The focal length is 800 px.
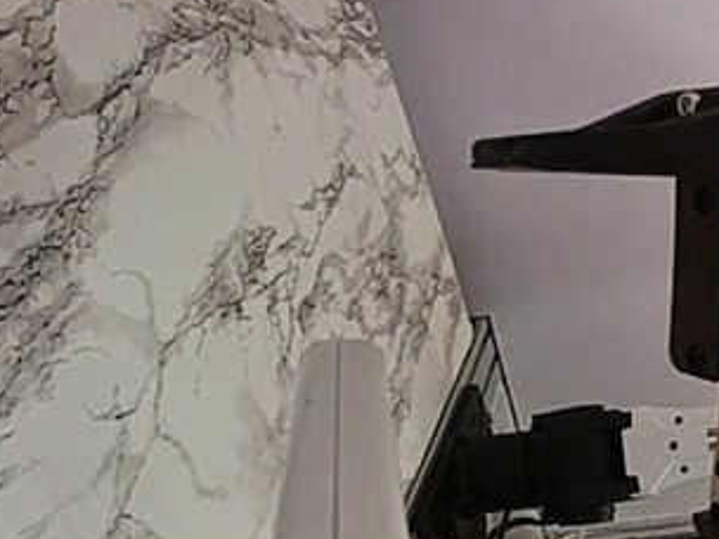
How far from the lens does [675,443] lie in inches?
20.44

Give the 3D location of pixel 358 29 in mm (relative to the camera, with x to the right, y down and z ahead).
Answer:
(0, -196, 633)

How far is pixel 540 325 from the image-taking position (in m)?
0.793

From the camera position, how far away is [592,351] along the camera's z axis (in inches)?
30.93

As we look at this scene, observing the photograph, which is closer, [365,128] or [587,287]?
[365,128]

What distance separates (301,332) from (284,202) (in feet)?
0.250

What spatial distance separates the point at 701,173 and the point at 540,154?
0.030m

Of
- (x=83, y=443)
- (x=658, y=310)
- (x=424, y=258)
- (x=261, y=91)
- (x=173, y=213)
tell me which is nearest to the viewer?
(x=83, y=443)

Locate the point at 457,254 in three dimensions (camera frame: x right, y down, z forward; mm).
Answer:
(96, -15, 783)

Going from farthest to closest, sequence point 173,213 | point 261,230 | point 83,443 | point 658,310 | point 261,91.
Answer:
point 658,310, point 261,91, point 261,230, point 173,213, point 83,443

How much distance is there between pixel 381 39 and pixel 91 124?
0.448 m

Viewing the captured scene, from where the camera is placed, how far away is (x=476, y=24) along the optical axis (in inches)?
27.12

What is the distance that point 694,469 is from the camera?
1.658ft

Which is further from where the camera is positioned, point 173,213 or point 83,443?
point 173,213

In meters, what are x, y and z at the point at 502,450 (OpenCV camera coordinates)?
(0.111, 0.138, 0.598)

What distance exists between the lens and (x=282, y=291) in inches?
17.16

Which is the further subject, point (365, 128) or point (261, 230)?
point (365, 128)

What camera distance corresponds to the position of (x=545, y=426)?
56.9cm

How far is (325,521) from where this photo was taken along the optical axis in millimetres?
89

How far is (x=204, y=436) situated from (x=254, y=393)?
49 millimetres

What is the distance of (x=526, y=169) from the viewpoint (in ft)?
0.447

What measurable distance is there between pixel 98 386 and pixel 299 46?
0.308 m

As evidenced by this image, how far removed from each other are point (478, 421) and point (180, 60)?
0.429 metres
